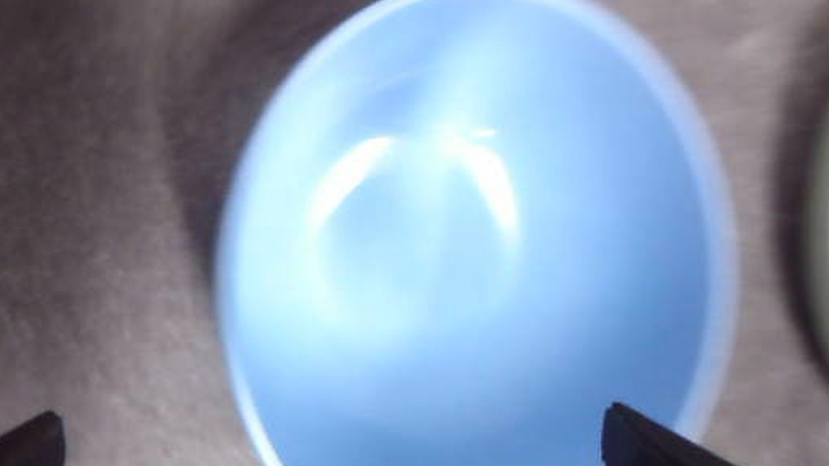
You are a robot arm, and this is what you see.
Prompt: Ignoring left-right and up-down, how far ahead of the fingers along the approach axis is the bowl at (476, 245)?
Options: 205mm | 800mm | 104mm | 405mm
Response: 104mm

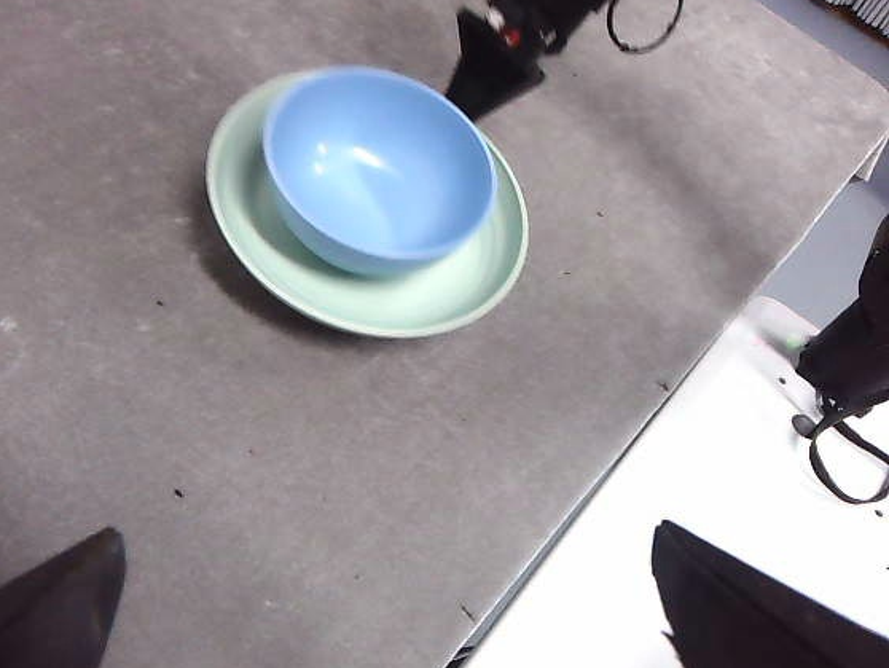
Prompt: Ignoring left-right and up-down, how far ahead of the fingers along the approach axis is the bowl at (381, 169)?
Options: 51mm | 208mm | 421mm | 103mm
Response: 421mm

